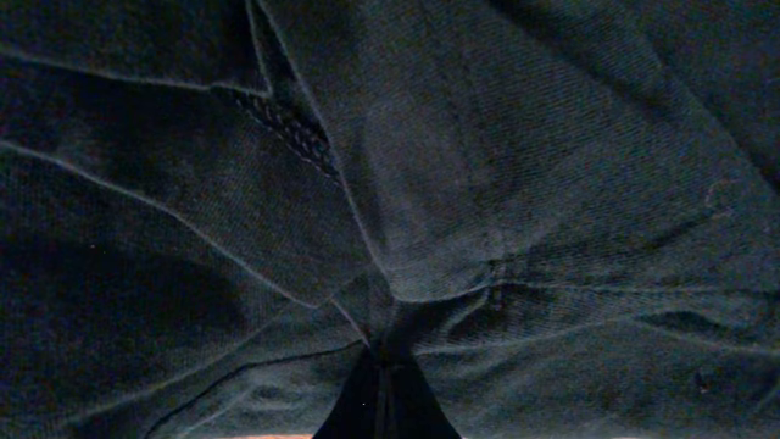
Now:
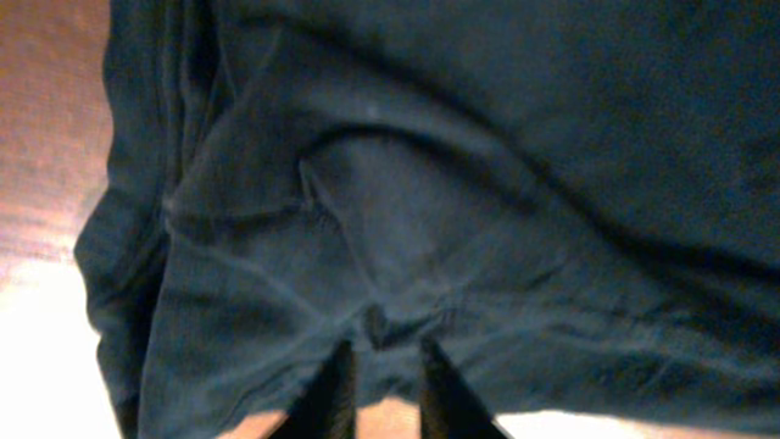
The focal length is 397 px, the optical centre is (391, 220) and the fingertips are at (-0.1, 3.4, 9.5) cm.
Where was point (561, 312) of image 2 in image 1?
[693, 293]
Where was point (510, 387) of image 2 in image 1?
[570, 400]
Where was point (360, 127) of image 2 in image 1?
out of view
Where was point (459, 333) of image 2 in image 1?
[515, 324]
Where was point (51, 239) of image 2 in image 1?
out of view
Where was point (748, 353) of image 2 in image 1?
out of view
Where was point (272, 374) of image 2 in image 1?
[205, 386]
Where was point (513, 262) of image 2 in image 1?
[626, 204]
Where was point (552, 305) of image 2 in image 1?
[681, 281]
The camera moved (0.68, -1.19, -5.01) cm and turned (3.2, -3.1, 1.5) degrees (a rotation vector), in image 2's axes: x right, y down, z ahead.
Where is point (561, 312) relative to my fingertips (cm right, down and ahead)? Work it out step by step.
Match in image 1: (693, 293)
Lens distortion: small
Corrected for the turn = (693, 293) rotated by (-3.2, 3.1, -1.5) degrees = (735, 311)
Disparity in x = 735 - 561 = 174 px
Pixels from centre = 735 - 391 = 344 px
Depth = (focal length * move right - pixels from centre * move ahead) / disparity = (397 * 0.68 - 344 * (-5.01)) / 174 = (269.96 - (-1723.44)) / 174 = 1993.4 / 174 = 11.5 cm
Right of the camera = (x - centre x) * depth / focal length = (561 - 391) * 11.5 / 397 = 4.9 cm
Down from the camera = (y - centre y) * depth / focal length = (312 - 220) * 11.5 / 397 = 2.7 cm
From the fingertips = (right, down, depth) - fingertips = (4.9, 2.7, 11.5) - (-0.1, 3.4, 9.5) = (5.0, -0.7, 2.0) cm
If I closed now, would that point be between the fingertips? no
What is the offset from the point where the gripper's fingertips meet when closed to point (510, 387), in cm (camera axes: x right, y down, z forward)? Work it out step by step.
Match in image 1: (570, 400)
Lens distortion: small
Corrected for the turn = (570, 400) rotated by (-3.2, 3.1, -1.5) degrees = (607, 428)
Disparity in x = 607 - 510 = 97 px
Pixels from centre = 607 - 391 = 216 px
Depth = (focal length * move right - pixels from centre * move ahead) / disparity = (397 * 0.68 - 216 * (-5.01)) / 97 = (269.96 - (-1082.16)) / 97 = 1352.12 / 97 = 13.9 cm
Right of the camera = (x - centre x) * depth / focal length = (510 - 391) * 13.9 / 397 = 4.2 cm
Down from the camera = (y - centre y) * depth / focal length = (387 - 220) * 13.9 / 397 = 5.8 cm
From the fingertips = (right, down, depth) - fingertips = (4.2, 5.8, 13.9) - (-0.1, 3.4, 9.5) = (4.3, 2.4, 4.4) cm
If I closed now, would that point be between the fingertips? no
